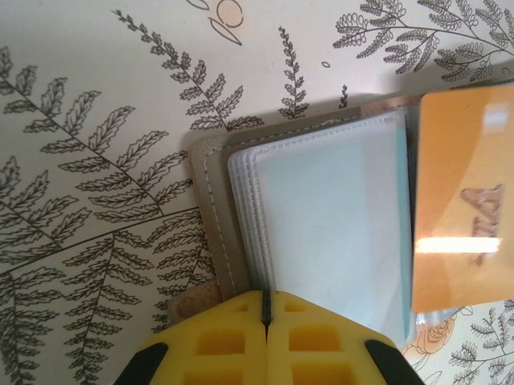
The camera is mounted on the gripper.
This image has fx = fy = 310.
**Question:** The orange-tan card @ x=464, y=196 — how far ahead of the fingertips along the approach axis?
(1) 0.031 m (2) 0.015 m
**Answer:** 1

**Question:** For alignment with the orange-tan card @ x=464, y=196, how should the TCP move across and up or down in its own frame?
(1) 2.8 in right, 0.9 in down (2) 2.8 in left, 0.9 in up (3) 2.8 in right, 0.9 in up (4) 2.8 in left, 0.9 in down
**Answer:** 3

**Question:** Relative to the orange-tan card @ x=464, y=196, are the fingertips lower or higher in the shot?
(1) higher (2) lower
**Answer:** 2

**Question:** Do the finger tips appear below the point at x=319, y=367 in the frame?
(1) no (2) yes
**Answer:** 1

